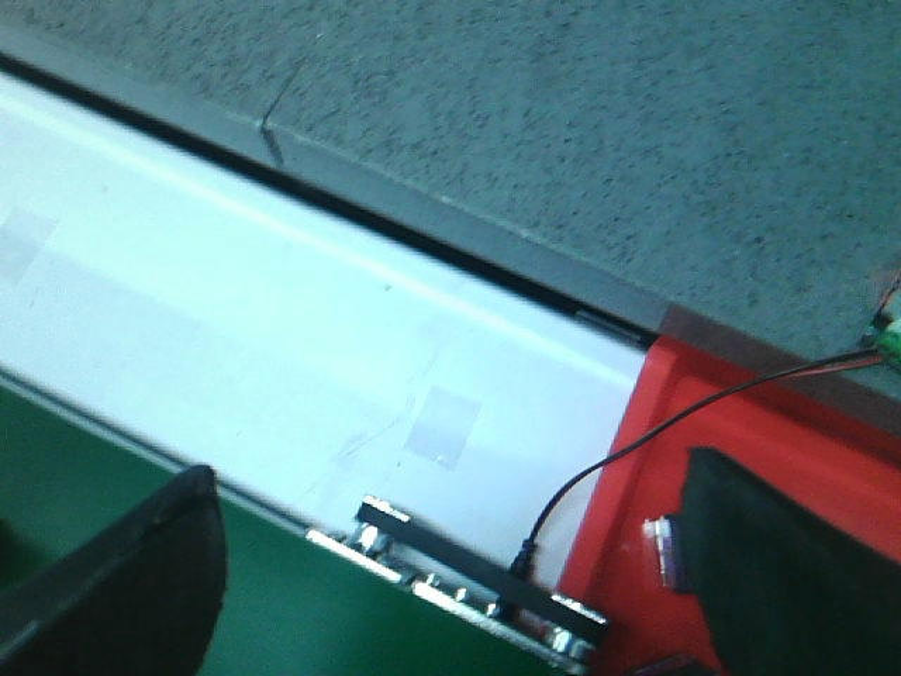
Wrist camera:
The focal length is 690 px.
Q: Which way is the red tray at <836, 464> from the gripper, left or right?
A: Pretty sure it's right.
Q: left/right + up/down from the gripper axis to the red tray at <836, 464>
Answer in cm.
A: Move 20.2 cm right and 12.9 cm down.
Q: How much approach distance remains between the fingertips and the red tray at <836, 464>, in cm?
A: 22.4 cm along the approach axis.
